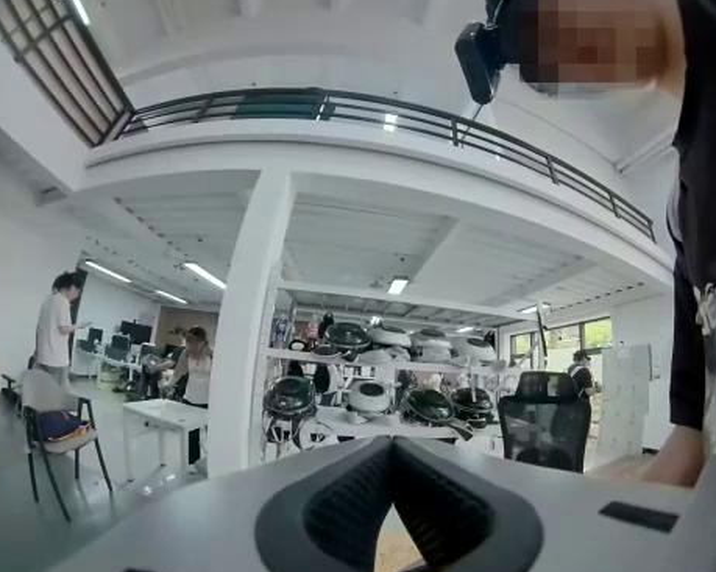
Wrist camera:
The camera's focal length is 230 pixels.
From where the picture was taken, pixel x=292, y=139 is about 1.65 m away.
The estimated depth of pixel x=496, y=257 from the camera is 2.74 m.
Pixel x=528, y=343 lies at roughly 5.68 m from the camera.
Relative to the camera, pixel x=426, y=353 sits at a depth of 1.50 m.
